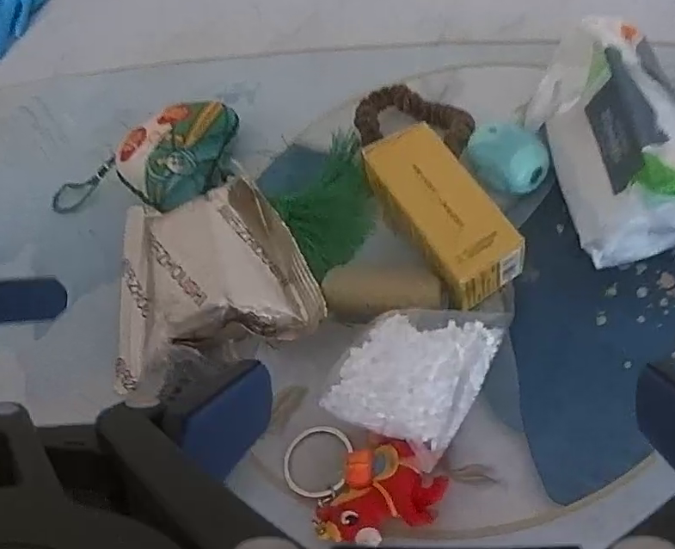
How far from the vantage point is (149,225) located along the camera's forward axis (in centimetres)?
29.3

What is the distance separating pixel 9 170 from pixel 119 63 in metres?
0.128

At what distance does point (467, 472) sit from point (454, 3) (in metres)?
0.299

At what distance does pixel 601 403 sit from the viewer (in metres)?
0.218

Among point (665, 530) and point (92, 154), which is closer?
point (665, 530)

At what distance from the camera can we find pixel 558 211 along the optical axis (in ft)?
0.889

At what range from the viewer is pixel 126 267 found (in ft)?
0.957

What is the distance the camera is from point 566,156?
26.0 centimetres

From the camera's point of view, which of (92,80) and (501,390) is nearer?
(501,390)

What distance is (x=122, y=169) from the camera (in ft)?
1.097

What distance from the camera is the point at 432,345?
0.731 feet

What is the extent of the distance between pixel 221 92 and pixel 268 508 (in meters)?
0.276

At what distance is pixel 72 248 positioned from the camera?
0.381m

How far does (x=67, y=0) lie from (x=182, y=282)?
55.4cm

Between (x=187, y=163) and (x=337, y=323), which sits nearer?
(x=337, y=323)

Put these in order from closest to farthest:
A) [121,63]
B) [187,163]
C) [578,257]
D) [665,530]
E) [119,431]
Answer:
1. [665,530]
2. [119,431]
3. [578,257]
4. [187,163]
5. [121,63]

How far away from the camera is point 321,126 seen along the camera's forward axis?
36.1cm

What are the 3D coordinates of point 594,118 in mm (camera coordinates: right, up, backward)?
(105, 64, -245)

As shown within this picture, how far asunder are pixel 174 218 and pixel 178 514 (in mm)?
225

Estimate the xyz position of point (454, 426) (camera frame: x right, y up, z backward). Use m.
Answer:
(0.038, -0.051, -0.210)

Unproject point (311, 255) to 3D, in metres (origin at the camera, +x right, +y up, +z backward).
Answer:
(-0.012, 0.009, -0.300)

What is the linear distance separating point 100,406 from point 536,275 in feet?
0.713

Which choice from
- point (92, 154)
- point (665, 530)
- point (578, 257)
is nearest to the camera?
point (665, 530)
